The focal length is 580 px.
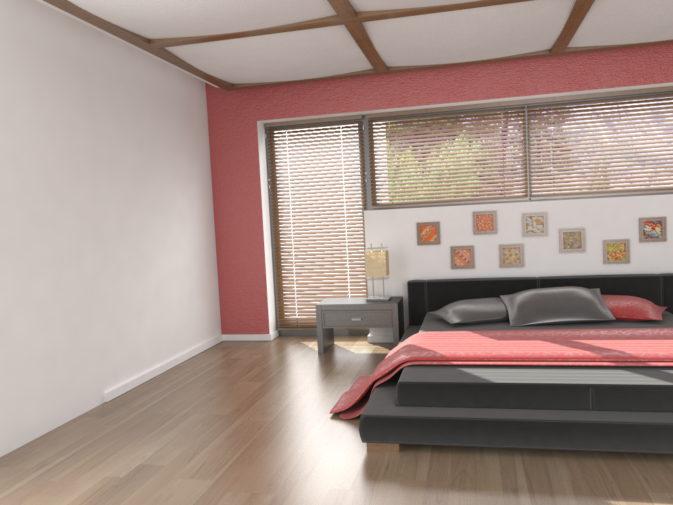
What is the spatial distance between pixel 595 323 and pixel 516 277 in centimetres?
86

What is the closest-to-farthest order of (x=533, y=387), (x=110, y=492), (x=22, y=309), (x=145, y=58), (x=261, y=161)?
(x=110, y=492) → (x=533, y=387) → (x=22, y=309) → (x=145, y=58) → (x=261, y=161)

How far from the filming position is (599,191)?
5.06 metres

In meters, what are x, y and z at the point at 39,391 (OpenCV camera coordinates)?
(-1.69, 0.79, 3.33)

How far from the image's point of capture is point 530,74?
4.95 m

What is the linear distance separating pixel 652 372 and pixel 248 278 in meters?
3.69

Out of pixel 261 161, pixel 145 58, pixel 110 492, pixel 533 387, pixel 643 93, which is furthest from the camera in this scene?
pixel 261 161

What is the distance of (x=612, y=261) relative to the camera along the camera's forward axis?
4.81 m

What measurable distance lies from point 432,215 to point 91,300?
9.33ft

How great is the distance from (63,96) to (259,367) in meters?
2.39

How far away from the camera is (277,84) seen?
5.20m

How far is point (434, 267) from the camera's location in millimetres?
5142

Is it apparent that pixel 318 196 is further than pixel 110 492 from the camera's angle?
Yes

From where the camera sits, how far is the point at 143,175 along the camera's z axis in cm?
447

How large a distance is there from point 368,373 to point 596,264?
7.09ft

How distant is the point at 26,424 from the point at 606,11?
424 centimetres

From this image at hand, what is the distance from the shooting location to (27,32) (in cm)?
334

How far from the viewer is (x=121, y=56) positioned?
13.9 feet

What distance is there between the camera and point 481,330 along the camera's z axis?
13.4 feet

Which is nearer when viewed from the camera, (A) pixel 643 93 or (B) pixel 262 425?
(B) pixel 262 425

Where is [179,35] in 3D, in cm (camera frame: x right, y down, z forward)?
(-101, -140, 374)

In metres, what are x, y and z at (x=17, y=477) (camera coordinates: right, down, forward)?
(-1.52, 1.07, 2.77)

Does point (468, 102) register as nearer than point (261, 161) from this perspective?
Yes
